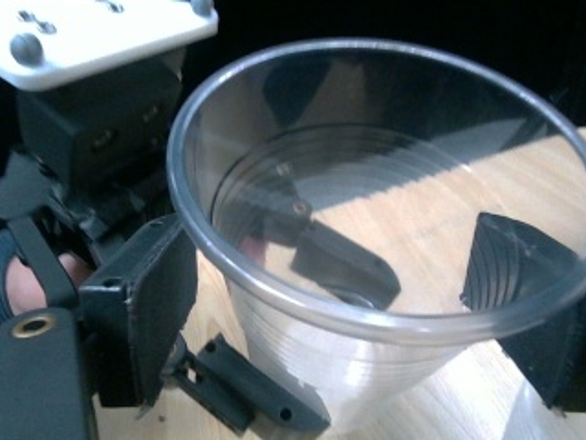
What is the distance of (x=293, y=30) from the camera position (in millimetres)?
833

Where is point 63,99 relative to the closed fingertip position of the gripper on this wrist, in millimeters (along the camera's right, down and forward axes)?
(-75, -41, 1)

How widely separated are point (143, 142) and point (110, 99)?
28 mm

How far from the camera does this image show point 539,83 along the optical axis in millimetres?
1170

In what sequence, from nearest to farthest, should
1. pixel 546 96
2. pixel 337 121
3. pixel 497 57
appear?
pixel 337 121, pixel 497 57, pixel 546 96

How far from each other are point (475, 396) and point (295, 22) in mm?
786

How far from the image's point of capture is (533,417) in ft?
0.494

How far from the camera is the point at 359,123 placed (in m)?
0.104

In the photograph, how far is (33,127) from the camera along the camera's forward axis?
4.65 inches

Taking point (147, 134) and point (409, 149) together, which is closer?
point (409, 149)

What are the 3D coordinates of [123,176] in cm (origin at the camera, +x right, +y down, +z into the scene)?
(-6.1, -1.6, 14.4)

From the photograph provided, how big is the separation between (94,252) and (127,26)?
69mm

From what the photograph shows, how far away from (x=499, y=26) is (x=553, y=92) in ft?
1.155

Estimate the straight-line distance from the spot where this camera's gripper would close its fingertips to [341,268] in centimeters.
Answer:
3.0

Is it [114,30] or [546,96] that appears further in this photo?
[546,96]

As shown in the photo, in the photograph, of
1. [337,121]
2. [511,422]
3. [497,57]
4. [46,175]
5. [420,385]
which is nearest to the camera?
[337,121]

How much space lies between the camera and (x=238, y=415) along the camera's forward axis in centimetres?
11.5

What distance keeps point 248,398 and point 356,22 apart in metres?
0.912

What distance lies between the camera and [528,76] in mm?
1140

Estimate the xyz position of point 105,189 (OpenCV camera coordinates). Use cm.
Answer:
(-6.5, -1.1, 13.8)

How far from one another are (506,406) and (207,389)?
20.9cm

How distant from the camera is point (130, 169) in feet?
0.480

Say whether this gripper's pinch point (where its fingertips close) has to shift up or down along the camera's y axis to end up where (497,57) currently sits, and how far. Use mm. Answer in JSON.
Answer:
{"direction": "up", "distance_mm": 443}

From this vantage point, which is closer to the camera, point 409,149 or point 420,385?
point 409,149

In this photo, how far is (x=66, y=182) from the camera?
12.8 cm

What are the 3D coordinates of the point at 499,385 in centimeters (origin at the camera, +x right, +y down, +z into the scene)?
(13.1, 10.5, 25.1)

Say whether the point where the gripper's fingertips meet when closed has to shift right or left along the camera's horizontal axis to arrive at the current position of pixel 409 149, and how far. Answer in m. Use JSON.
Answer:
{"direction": "right", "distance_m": 0.022}
